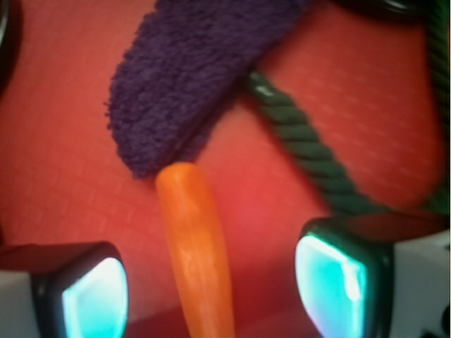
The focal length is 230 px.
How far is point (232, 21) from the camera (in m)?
0.072
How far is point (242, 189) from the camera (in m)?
0.088
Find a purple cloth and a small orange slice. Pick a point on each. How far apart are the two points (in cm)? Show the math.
Purple cloth: at (191, 78), depth ~ 7.4 cm
Small orange slice: at (198, 254), depth ~ 6.8 cm
Difference across the image ~ 5.4 cm
Depth difference = 7.4 - 6.8 = 0.6 cm
Total distance = sqrt(difference across the image**2 + depth difference**2) = sqrt(5.4**2 + 0.6**2) = 5.4 cm
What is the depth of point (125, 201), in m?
0.087
